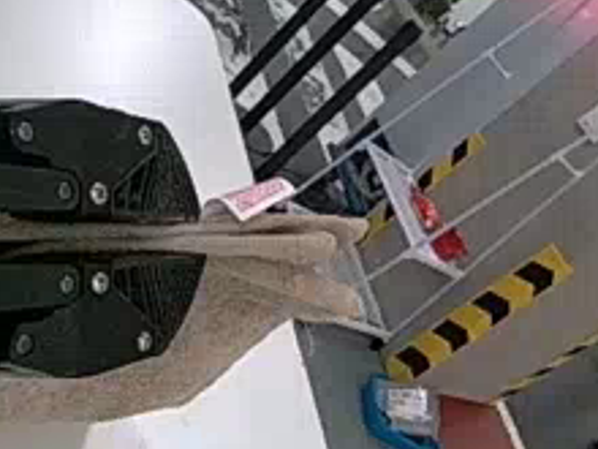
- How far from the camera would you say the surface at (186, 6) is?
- 858 millimeters
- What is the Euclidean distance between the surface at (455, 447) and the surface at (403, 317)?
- 604 millimeters
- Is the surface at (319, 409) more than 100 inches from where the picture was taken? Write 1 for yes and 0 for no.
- 0
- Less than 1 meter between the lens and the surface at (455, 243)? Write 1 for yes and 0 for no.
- 0
